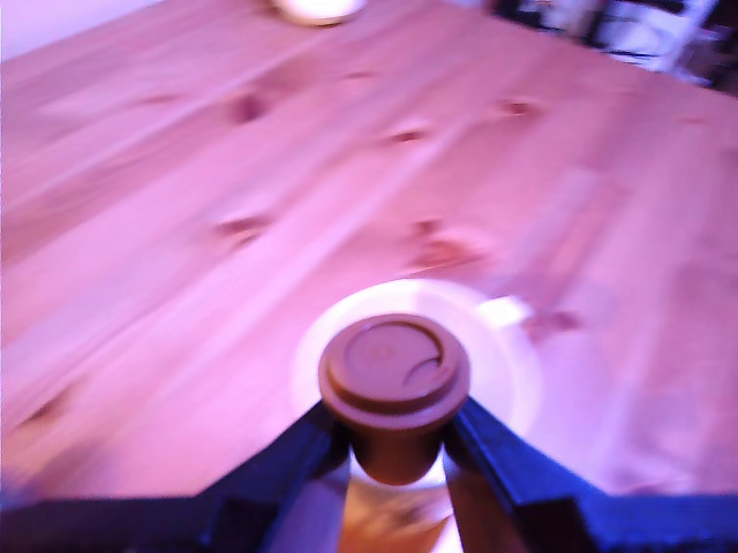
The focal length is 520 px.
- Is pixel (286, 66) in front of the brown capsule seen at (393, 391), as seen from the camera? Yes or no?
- no
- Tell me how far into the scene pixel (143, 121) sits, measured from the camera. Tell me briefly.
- Depth: 415 millimeters.
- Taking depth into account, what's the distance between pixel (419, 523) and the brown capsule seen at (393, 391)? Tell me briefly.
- It comes to 164 millimeters.
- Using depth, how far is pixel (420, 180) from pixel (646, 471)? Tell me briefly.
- I get 236 millimeters.
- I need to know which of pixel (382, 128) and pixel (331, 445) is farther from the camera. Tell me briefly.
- Pixel (382, 128), by depth.
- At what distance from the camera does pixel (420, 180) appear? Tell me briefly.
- About 388 millimeters from the camera.
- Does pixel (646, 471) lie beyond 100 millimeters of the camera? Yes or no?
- yes
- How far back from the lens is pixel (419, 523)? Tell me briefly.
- About 229 millimeters.
